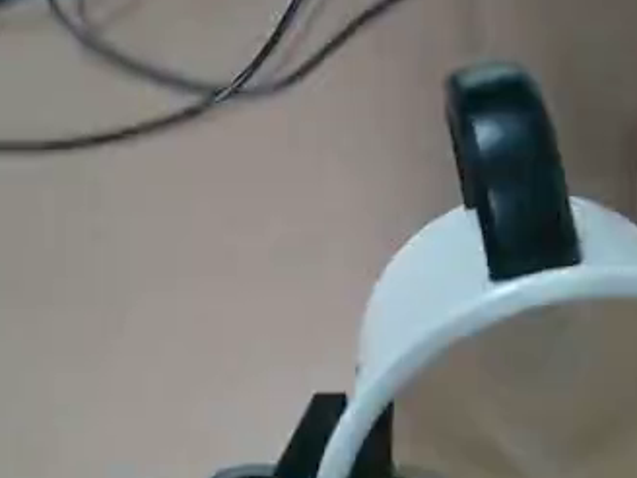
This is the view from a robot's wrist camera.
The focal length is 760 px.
Camera-to-white mug at (620, 416) range?
(A) 0.130 metres
(B) 0.188 metres
Answer: B
Camera-to-point at (123, 150) range?
(A) 0.290 metres
(B) 0.459 metres
Answer: B
Camera-to-point at (154, 449) range?
(A) 0.245 metres
(B) 0.138 metres
(C) 0.437 metres
(D) 0.077 metres
Answer: C
